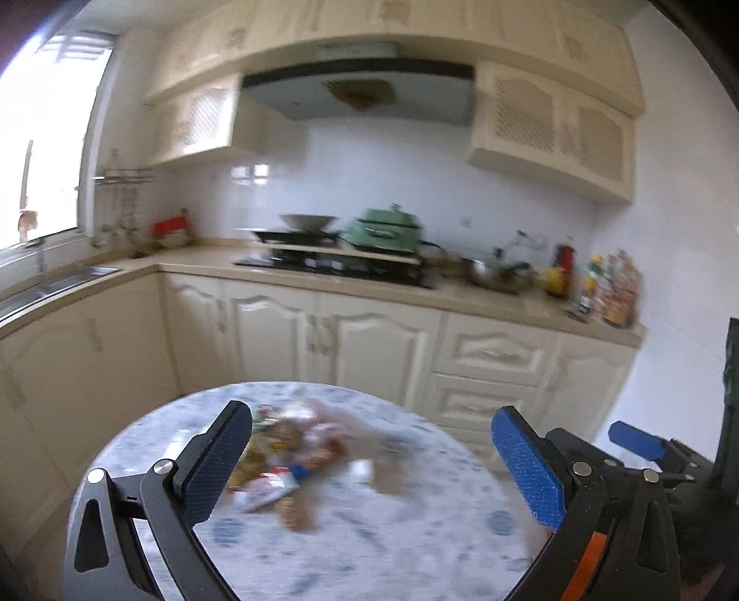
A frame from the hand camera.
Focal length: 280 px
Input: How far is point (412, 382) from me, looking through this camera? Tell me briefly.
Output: 1069 mm from the camera.
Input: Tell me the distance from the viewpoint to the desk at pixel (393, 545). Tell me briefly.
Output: It's roughly 237 mm from the lens.
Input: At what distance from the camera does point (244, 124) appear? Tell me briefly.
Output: Roughly 1165 mm.
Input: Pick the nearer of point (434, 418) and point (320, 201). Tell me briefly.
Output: Point (434, 418) is the nearer one.
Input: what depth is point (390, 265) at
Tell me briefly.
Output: That's 1094 mm.
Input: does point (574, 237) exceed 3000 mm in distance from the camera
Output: No
